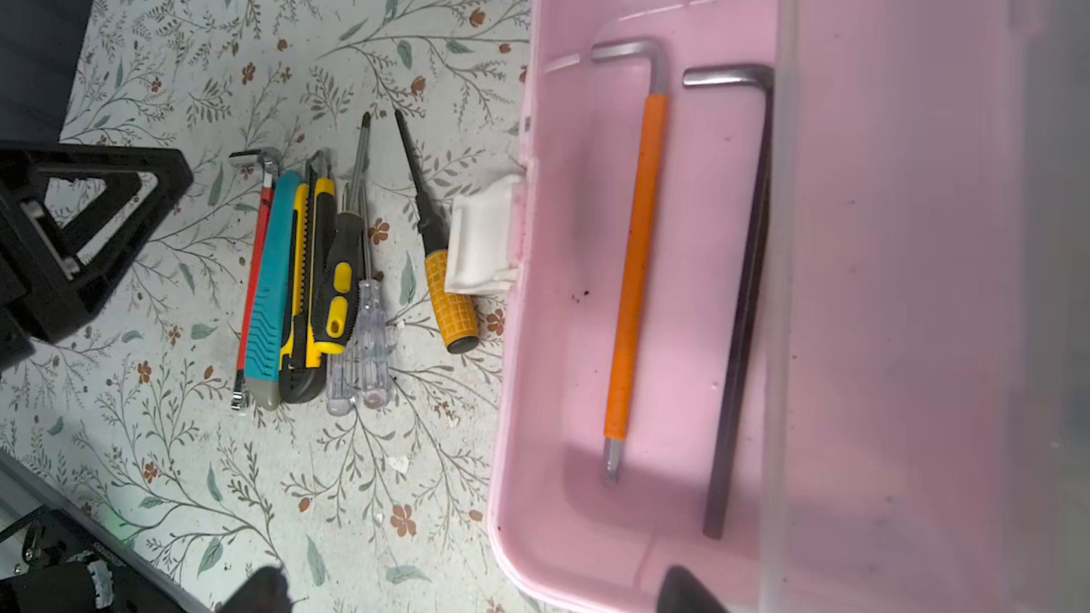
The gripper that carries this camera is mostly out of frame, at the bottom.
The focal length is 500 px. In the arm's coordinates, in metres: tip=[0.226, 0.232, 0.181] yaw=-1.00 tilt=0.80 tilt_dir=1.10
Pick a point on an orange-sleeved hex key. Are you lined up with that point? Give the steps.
Orange-sleeved hex key: at (635, 261)
Going straight down, the gripper lands at: (628, 487)
Error right in the picture ≈ 0.012 m
Error up in the picture ≈ 0.100 m
Picture right, in the arm's axes = (cos(yaw), sin(yaw)) = (cos(-1.00), sin(-1.00)) = (0.540, -0.841)
Picture up, in the arm's axes = (-sin(yaw), cos(yaw)) = (0.841, 0.540)
Move = error right · picture right + error up · picture up = 0.012 · (0.540, -0.841) + 0.100 · (0.841, 0.540) = (0.091, 0.044) m
Target = tip + move = (0.226, 0.232) + (0.091, 0.044) = (0.317, 0.276) m
Distance to move = √(0.091² + 0.044²) = 0.101 m
Lined up (within 0.02 m)? 0.101 ≥ 0.02, so no
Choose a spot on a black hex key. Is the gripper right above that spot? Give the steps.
Black hex key: at (744, 306)
Going straight down, the gripper lands at: (628, 487)
Error right in the picture ≈ 0.056 m
Error up in the picture ≈ 0.076 m
Picture right, in the arm's axes = (cos(yaw), sin(yaw)) = (cos(-1.00), sin(-1.00)) = (0.540, -0.841)
Picture up, in the arm's axes = (-sin(yaw), cos(yaw)) = (0.841, 0.540)
Move = error right · picture right + error up · picture up = 0.056 · (0.540, -0.841) + 0.076 · (0.841, 0.540) = (0.094, -0.006) m
Target = tip + move = (0.226, 0.232) + (0.094, -0.006) = (0.320, 0.226) m
Distance to move = √(0.094² + (-0.006)²) = 0.094 m
Lined up (within 0.02 m)? 0.094 ≥ 0.02, so no
